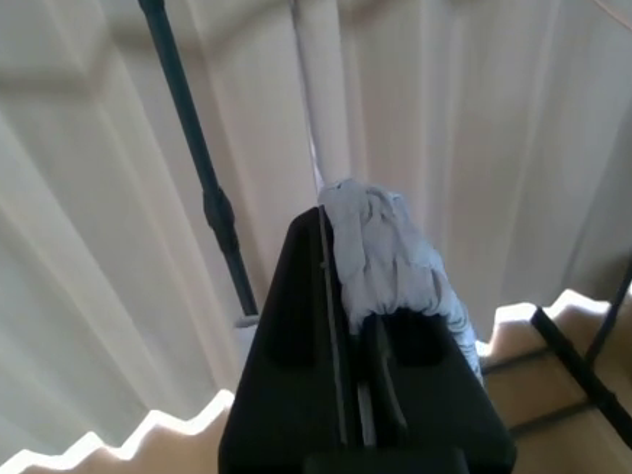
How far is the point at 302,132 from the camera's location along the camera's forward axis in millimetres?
678

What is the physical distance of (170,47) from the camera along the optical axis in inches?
16.34

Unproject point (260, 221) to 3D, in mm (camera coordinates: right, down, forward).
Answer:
(-101, -29, 830)

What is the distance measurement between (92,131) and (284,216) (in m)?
0.33

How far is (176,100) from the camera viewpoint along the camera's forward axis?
0.45m

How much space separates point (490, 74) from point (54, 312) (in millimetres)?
858

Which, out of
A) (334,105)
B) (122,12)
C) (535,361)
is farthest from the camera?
(535,361)

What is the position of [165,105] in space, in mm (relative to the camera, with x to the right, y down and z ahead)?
(-196, -172, 608)

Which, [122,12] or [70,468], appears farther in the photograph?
[70,468]

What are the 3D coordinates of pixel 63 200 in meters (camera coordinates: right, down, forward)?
(-0.360, -0.052, 0.656)

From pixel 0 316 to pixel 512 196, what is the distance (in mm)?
935

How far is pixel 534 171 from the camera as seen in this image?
2.871 ft

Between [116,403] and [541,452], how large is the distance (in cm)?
97.7

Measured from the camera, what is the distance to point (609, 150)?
91.6 centimetres

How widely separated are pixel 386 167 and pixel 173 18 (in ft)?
1.32

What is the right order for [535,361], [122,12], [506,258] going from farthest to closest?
[535,361], [506,258], [122,12]

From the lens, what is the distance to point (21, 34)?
535mm

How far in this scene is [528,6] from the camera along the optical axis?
65.8 cm

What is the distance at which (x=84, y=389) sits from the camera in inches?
39.51

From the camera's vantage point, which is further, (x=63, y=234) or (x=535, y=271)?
(x=535, y=271)

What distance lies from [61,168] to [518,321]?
3.778ft

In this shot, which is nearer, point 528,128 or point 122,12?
point 122,12

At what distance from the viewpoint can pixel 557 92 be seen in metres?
0.78
